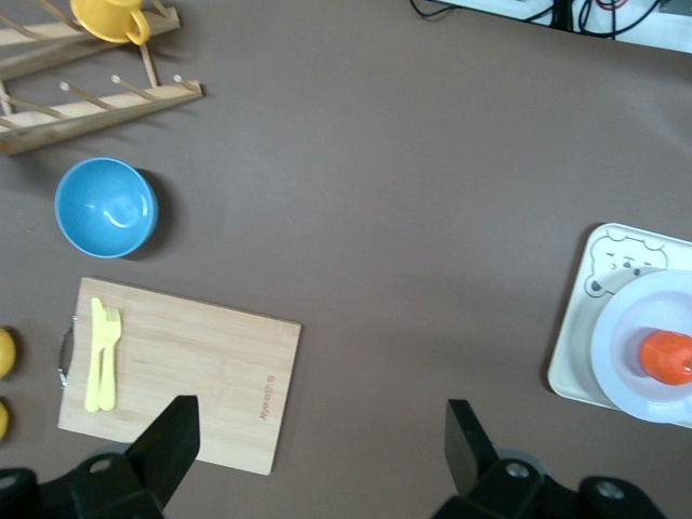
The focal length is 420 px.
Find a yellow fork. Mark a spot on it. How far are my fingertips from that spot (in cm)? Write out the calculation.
Where the fingertips would meet: at (323, 422), depth ~ 16.4 cm
Yellow fork: at (108, 355), depth ~ 61.4 cm
Ahead = object depth - fingertip depth = 61.4 - 16.4 = 45.0 cm
Right of the fingertips ~ -34.5 cm
Down from the fingertips ~ 7.2 cm
Straight-line distance = sqrt(ahead**2 + right**2 + down**2) = sqrt(45.0**2 + (-34.5)**2 + 7.2**2) = 57.2 cm
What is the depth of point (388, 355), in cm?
62.8
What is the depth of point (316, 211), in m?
0.612
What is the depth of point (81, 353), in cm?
62.0
